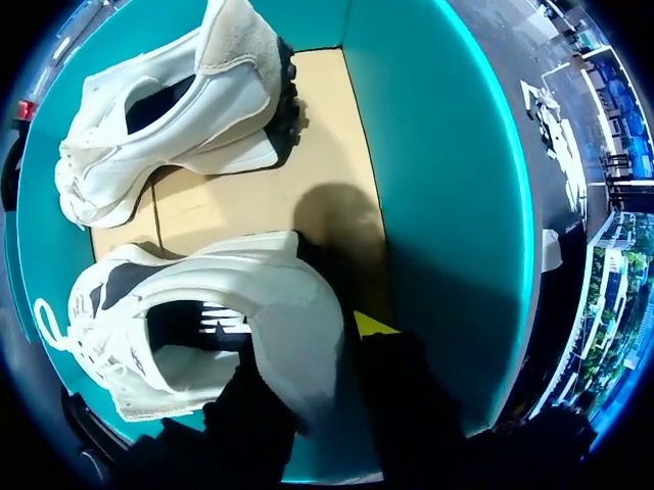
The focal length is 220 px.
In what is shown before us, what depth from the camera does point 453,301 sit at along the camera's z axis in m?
0.091

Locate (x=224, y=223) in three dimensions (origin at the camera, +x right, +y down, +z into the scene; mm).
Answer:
(-90, -10, 167)

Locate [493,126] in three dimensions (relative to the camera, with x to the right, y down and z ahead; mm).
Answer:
(50, -34, 47)

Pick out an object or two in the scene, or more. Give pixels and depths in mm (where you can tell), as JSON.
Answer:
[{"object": "shoebox", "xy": [439, 205], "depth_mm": 92}, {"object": "shoe", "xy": [204, 336]}]

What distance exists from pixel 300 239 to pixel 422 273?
0.095 m

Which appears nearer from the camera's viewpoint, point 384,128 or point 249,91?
point 249,91

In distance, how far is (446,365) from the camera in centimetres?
9.8

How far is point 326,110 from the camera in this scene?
0.166 m

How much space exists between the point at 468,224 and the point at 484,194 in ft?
0.053

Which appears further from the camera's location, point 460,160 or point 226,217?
point 226,217

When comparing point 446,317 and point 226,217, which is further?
point 226,217

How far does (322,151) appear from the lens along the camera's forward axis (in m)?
0.169

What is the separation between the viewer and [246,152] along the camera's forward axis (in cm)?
13.8

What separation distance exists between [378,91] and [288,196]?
0.345 ft

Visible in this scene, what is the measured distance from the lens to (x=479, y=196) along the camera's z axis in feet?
0.207

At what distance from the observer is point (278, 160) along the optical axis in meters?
0.158

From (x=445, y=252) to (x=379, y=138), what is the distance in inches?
3.74

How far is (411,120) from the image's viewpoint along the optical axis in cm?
9.6
